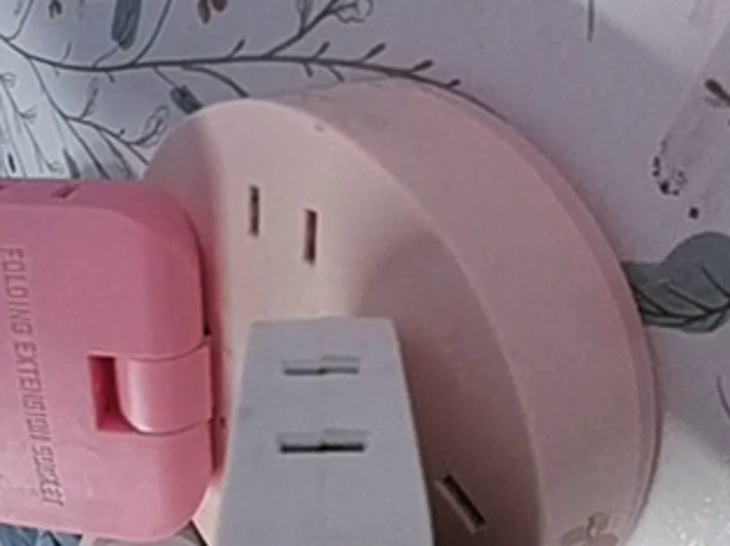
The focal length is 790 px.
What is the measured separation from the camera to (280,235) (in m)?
0.112

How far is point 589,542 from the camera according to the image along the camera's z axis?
101mm

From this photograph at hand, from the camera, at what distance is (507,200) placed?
0.326ft

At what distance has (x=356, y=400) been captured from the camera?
8.5 centimetres

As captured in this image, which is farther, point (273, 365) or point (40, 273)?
point (40, 273)

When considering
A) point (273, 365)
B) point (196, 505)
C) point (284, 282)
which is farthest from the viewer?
point (196, 505)

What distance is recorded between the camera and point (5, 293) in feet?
0.388

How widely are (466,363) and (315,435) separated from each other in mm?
22

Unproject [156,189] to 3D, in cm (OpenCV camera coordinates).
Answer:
(-3.4, -1.3, 12.7)

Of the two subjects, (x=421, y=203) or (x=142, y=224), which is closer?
(x=421, y=203)

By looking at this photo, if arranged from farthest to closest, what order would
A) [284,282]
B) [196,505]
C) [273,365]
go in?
1. [196,505]
2. [284,282]
3. [273,365]

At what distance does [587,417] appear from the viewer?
0.095 meters

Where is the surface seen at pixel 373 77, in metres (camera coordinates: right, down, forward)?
(0.002, -0.033, 0.131)

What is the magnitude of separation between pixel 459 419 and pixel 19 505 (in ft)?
0.293

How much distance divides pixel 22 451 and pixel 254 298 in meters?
0.053

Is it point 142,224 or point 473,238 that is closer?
point 473,238

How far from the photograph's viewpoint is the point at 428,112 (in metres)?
0.109

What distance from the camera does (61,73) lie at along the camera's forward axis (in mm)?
223

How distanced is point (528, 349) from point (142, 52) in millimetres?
135

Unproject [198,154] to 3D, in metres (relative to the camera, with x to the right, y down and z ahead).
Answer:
(-0.026, -0.018, 0.121)

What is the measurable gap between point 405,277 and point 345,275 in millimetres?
11

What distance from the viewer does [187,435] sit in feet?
0.427

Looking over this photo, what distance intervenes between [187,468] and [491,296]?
0.228 ft
